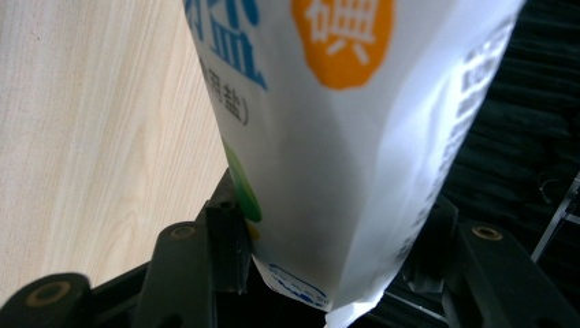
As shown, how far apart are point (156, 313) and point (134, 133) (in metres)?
0.188

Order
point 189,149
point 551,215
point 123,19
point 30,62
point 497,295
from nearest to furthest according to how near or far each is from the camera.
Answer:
point 497,295 < point 30,62 < point 123,19 < point 189,149 < point 551,215

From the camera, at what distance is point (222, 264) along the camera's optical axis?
7.7 centimetres

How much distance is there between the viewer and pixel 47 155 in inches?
6.12

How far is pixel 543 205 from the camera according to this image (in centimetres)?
162.8

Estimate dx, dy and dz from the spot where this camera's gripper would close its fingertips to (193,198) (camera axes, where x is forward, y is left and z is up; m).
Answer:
(0.222, 0.117, -0.033)

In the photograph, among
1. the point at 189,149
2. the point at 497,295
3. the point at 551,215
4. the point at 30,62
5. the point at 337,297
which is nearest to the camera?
the point at 497,295

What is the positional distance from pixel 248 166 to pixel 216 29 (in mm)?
28

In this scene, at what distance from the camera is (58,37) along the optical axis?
0.456ft

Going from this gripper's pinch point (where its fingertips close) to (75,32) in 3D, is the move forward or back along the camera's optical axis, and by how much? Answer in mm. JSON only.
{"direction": "forward", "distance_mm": 34}

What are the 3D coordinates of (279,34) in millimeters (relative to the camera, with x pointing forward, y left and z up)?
(41, 1, 18)

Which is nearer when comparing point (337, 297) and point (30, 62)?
point (337, 297)

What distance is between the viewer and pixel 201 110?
282mm

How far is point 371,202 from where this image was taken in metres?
0.057

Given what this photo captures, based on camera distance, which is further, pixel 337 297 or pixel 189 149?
pixel 189 149

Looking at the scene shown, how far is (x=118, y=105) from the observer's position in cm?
18.7

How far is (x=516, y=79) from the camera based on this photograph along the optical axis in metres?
1.622

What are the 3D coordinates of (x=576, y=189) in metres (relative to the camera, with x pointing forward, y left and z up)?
(1.593, -1.547, -0.138)

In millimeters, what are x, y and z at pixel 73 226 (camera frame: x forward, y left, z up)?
(188, 138, -40)

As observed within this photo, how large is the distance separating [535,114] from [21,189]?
2.104m

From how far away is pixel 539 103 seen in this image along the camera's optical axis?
1609 millimetres

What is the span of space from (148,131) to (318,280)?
0.193 m

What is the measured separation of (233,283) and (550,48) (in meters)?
2.175

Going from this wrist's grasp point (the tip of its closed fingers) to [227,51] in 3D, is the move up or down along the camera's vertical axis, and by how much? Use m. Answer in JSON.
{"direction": "up", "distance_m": 0.025}

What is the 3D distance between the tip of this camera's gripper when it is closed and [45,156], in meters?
0.144

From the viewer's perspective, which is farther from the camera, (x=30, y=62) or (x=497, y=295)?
(x=30, y=62)

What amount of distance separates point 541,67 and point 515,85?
154 mm
